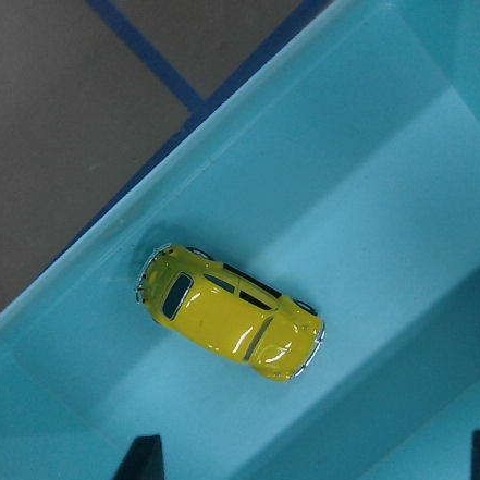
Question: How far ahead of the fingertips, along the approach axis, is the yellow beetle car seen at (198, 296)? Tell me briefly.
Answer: About 11.4 cm, forward only.

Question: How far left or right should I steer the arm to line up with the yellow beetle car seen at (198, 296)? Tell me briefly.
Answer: Estimate: 5.4 cm to the left.

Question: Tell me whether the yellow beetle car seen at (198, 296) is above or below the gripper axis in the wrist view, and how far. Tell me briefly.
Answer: Estimate: 2.6 cm up.

